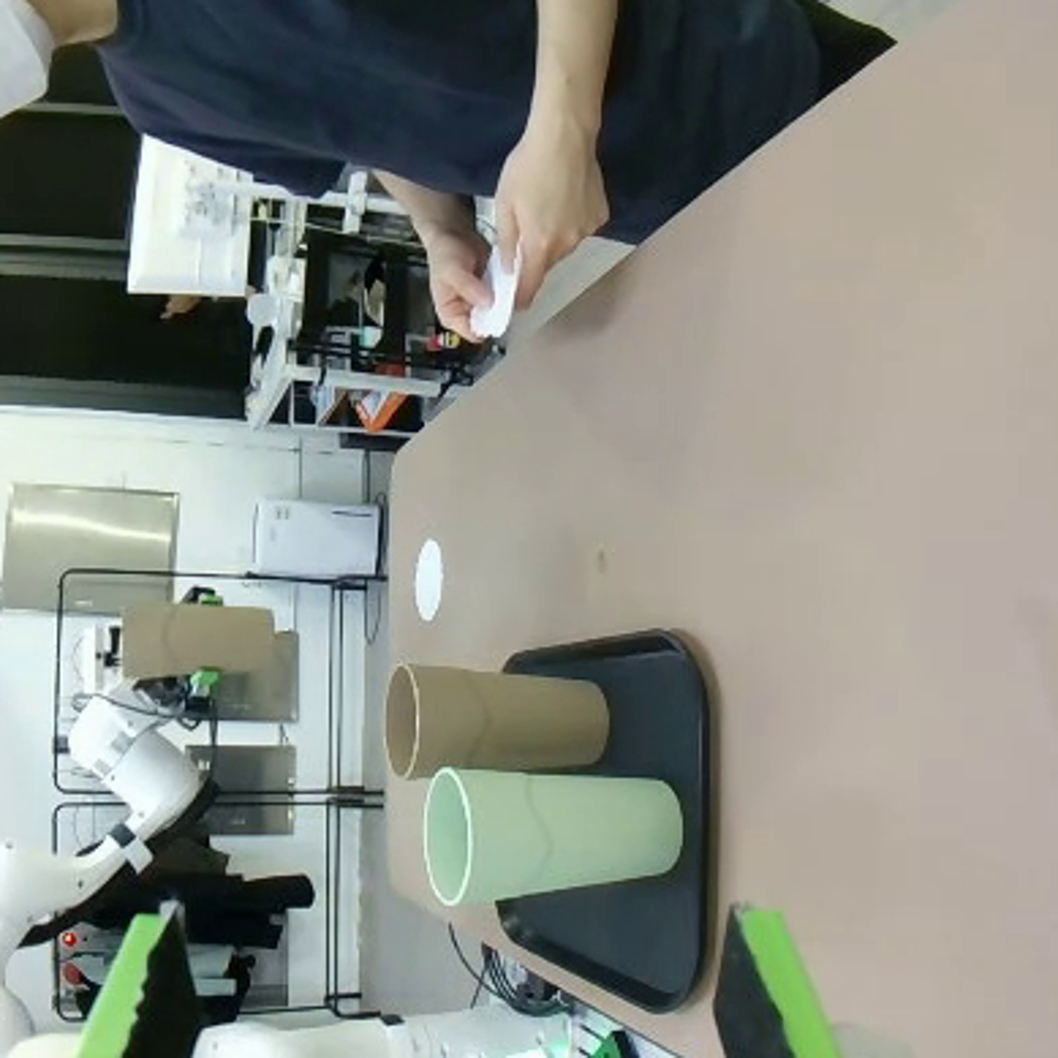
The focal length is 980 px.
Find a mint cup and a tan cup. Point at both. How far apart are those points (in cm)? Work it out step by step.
Mint cup: at (509, 833), depth ≈ 58.2 cm
Tan cup: at (447, 716), depth ≈ 68.2 cm
Gap in the image plane ≈ 7.3 cm
Depth gap = 68.2 - 58.2 = 10.0 cm
Straight-line distance = √(gap in the image plane² + depth gap²) = √(7.3² + 10.0²) = 12.4 cm
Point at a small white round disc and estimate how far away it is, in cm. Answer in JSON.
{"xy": [431, 567], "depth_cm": 115.7}
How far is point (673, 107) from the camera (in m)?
0.665
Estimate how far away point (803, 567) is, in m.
0.526
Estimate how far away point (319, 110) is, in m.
0.720
